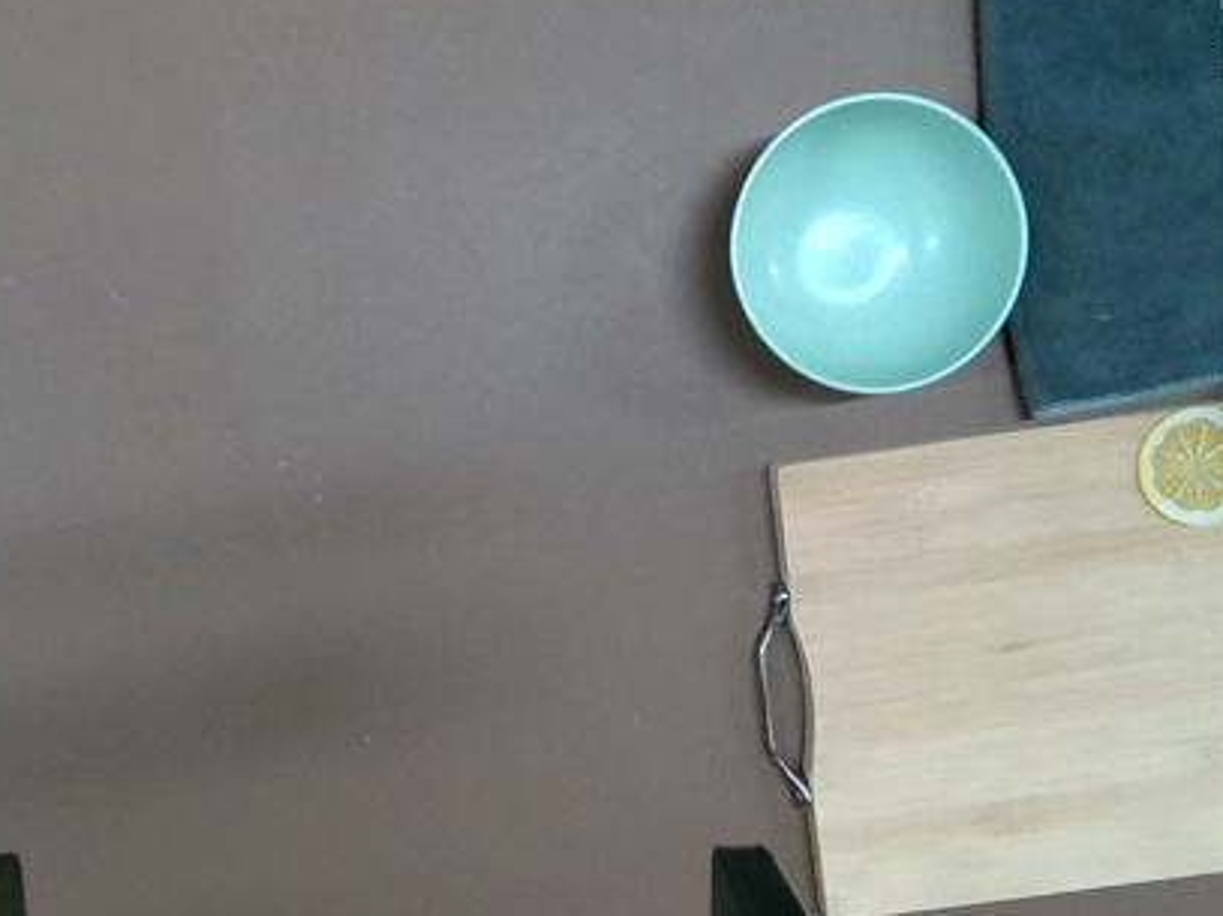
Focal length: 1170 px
Prompt: Can the hand, opened 30 centimeters, get around the green bowl? (Y/N)
Response: Y

Prompt: what is distance of the green bowl to the camera
Response: ~56.2 centimeters

